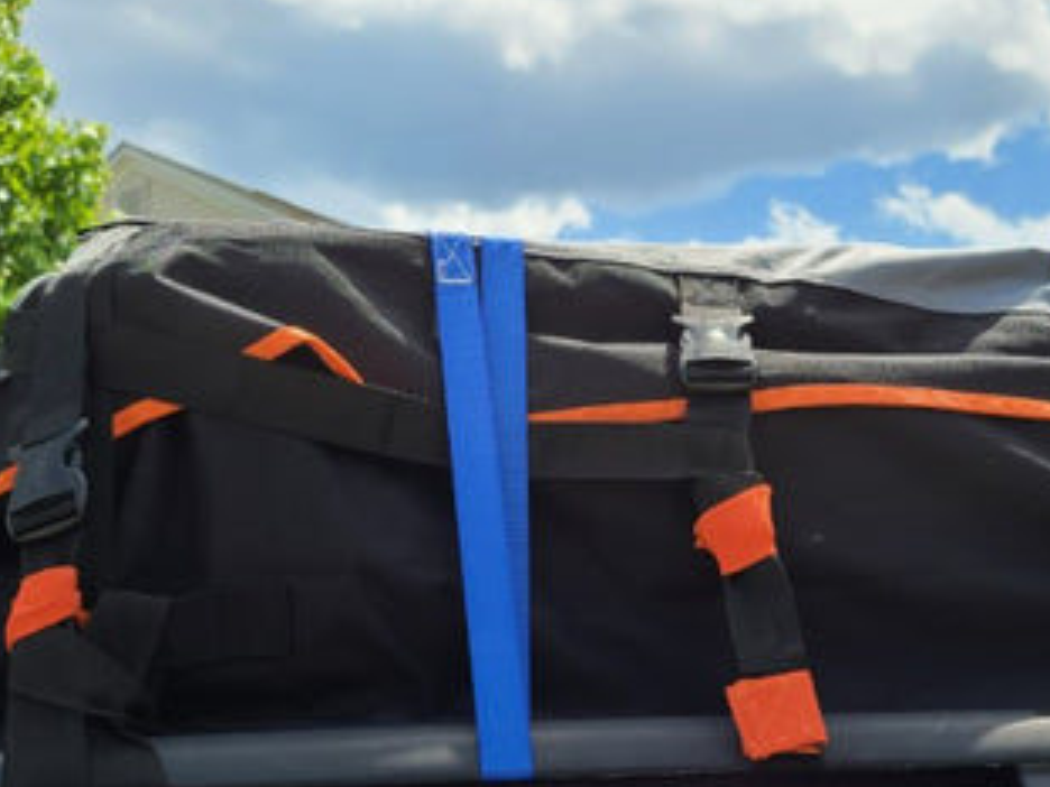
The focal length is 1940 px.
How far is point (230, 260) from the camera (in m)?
1.195
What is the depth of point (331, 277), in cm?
119.4
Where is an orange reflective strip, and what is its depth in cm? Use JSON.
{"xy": [856, 398], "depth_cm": 120.9}
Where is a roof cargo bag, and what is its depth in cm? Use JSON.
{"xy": [735, 499], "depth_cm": 115.4}
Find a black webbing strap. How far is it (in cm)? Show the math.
Position in the image: (395, 415)
Opposite edges: (99, 368), (745, 469)
Apparent size = sqrt((745 - 99)^2 + (469 - 368)^2) = 654 px
Actual size ≈ 39.1 cm
Distance = focal length * actual size / apparent size = 1940 * 39.1 / 654 = 116.0 cm
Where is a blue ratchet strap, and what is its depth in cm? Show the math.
Position in the image: (493, 485)
Opposite edges: (466, 237), (506, 775)
Apparent size = sqrt((506 - 466)^2 + (775 - 237)^2) = 539 px
Actual size ≈ 32.1 cm
Distance = focal length * actual size / apparent size = 1940 * 32.1 / 539 = 115.5 cm
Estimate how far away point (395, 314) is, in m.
1.201
